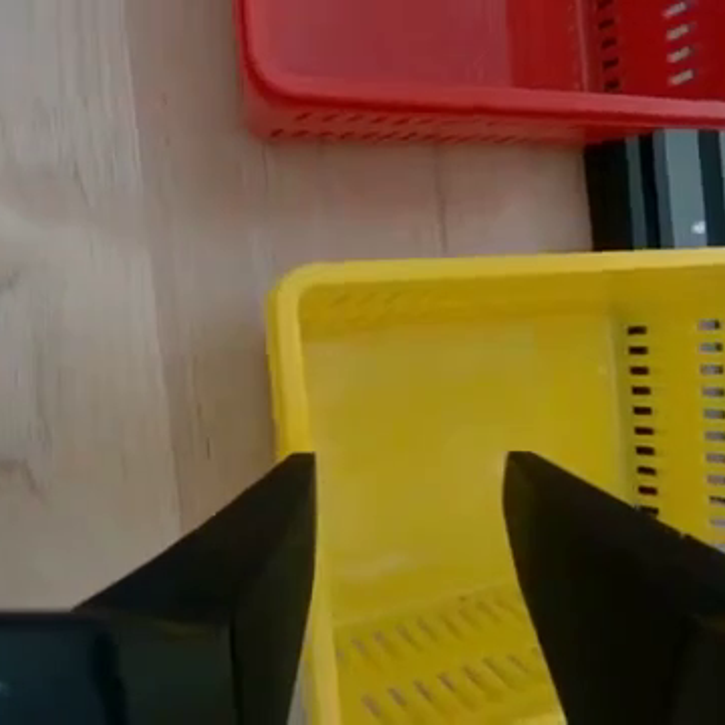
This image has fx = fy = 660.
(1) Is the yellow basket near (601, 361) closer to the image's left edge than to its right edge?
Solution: no
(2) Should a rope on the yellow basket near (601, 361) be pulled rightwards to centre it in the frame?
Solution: no
